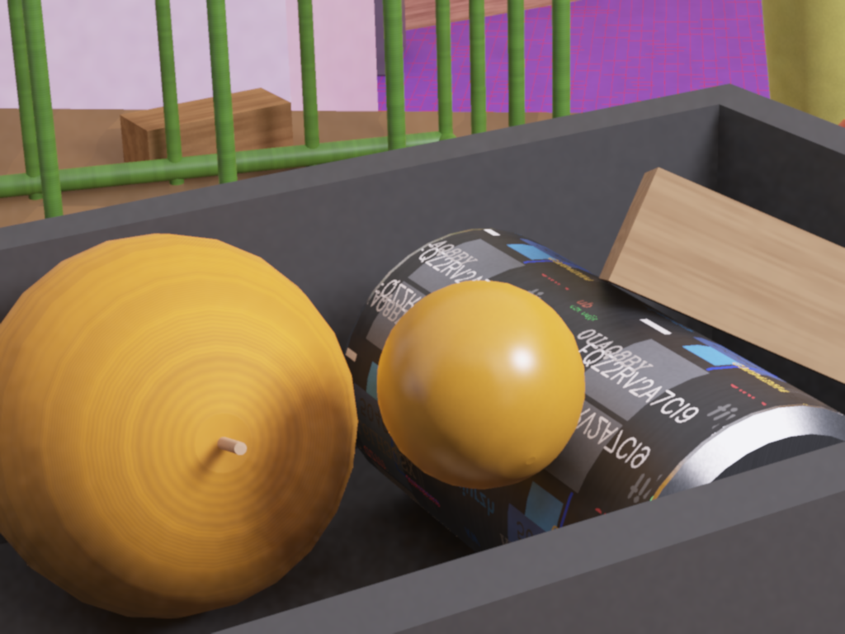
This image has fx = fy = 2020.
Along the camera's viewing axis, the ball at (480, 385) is 36.6 cm out.
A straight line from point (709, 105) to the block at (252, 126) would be 24.7 cm long.
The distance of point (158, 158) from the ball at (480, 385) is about 37.6 cm.
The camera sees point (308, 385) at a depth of 41.2 cm.
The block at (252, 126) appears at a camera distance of 73.6 cm.
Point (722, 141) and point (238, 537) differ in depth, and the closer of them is point (238, 537).
